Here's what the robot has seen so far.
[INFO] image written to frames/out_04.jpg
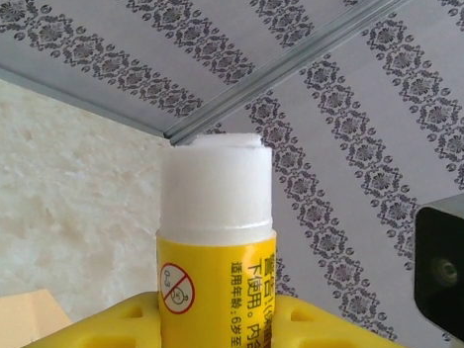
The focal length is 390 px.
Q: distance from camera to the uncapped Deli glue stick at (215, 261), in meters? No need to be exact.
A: 0.07 m
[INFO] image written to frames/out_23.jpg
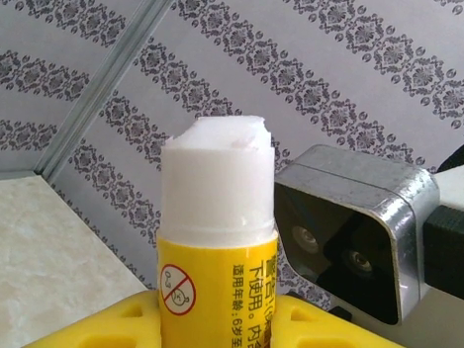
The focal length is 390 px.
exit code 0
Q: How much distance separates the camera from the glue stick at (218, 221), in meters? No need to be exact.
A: 0.07 m
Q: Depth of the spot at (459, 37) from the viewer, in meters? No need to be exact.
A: 0.63 m
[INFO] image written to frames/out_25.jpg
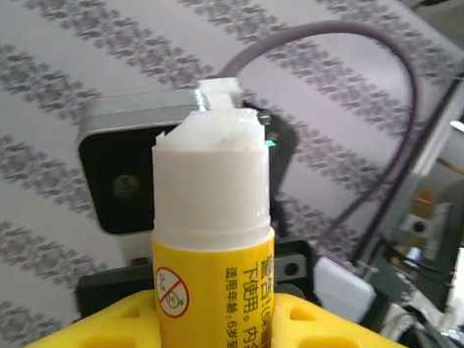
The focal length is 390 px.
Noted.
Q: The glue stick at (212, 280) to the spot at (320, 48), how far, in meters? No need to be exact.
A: 0.72 m
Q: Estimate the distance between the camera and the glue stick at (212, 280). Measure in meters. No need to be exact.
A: 0.07 m
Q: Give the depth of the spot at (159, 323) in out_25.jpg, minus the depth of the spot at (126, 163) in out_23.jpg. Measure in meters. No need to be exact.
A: -0.74 m
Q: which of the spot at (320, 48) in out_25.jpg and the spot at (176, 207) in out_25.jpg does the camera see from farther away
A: The spot at (320, 48) in out_25.jpg
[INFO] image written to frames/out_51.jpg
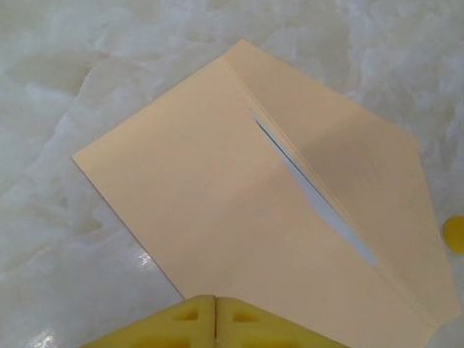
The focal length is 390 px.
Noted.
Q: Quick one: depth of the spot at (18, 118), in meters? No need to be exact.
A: 0.20 m
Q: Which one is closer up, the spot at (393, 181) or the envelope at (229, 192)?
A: The envelope at (229, 192)
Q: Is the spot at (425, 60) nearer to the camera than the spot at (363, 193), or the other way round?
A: The spot at (363, 193)
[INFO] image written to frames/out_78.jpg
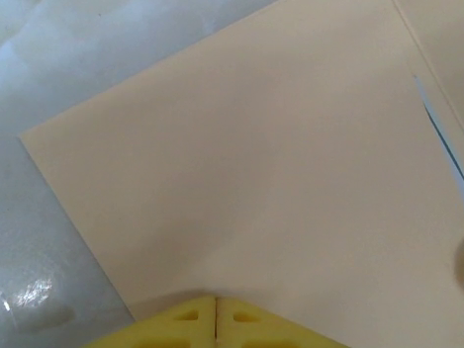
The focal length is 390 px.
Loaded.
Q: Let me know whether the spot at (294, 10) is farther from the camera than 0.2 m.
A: Nope
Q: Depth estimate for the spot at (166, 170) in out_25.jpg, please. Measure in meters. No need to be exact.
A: 0.07 m
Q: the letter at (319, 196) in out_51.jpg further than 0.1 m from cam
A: Yep
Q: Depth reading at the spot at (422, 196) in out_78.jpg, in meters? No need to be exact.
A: 0.11 m
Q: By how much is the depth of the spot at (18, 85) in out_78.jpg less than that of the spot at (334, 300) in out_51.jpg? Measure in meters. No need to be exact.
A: 0.15 m
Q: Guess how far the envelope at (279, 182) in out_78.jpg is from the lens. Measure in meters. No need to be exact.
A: 0.10 m
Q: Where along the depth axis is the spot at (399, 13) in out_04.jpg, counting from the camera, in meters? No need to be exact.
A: 0.73 m
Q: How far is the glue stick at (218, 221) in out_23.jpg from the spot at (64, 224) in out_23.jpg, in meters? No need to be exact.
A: 0.75 m
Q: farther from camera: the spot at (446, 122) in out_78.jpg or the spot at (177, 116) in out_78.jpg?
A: The spot at (446, 122) in out_78.jpg
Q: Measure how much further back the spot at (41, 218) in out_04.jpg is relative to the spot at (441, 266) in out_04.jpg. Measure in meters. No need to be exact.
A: 0.32 m
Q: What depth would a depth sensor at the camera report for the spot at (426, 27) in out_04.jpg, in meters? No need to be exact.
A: 0.71 m
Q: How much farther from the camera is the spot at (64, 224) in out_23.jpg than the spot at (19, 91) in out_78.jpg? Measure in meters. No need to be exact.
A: 0.65 m
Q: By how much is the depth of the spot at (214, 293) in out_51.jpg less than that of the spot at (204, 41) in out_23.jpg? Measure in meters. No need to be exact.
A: 0.54 m
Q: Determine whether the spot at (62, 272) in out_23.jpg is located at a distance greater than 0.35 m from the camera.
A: Yep
